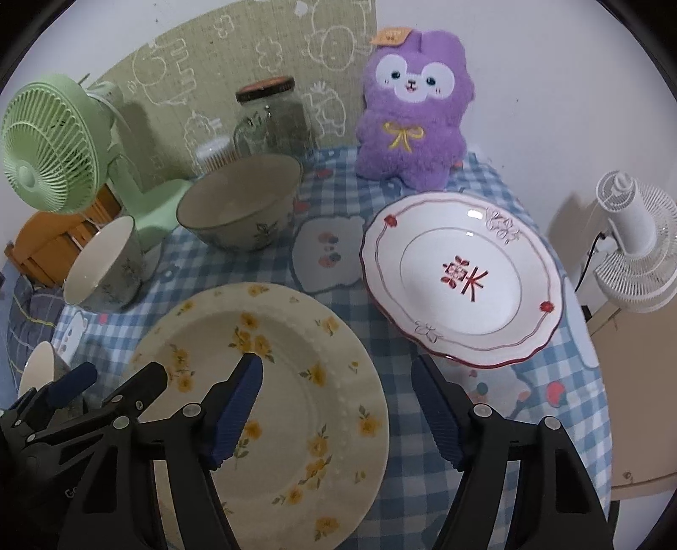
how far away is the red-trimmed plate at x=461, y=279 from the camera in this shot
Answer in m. 0.203 m from the camera.
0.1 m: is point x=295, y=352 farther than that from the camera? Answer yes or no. Yes
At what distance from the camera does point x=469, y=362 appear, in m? 0.137 m or so.
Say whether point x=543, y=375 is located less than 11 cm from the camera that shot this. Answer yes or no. No
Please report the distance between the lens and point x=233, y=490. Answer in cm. 12.4 cm from the camera.
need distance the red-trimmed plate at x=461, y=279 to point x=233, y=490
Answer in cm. That's roughly 23.7 cm.
